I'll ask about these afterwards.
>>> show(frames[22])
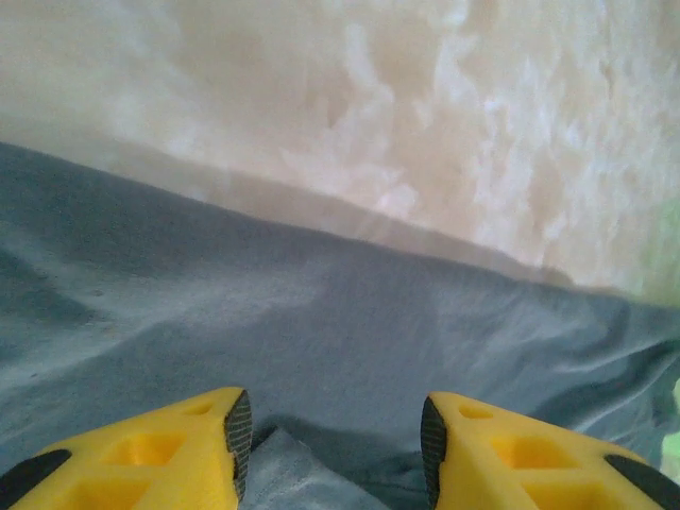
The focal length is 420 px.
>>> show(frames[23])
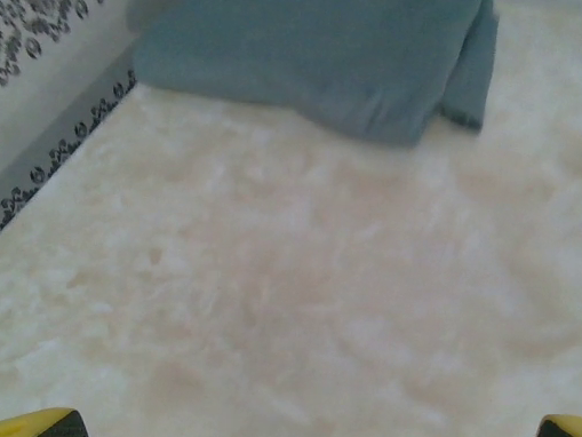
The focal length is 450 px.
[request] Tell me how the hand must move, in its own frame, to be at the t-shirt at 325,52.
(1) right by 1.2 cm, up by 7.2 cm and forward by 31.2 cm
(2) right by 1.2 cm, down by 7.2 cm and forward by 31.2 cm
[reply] 1
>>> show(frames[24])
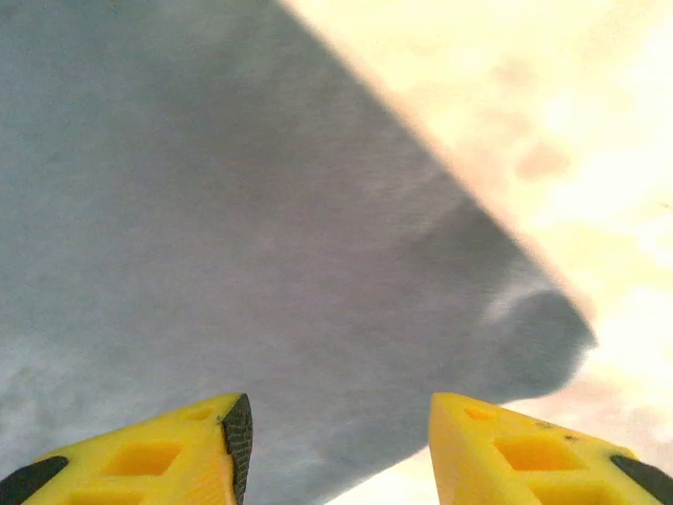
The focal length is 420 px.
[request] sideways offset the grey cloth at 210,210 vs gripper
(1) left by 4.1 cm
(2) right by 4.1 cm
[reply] 1
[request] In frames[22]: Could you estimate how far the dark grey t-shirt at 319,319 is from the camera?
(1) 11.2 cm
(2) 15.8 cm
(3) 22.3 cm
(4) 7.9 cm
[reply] 2
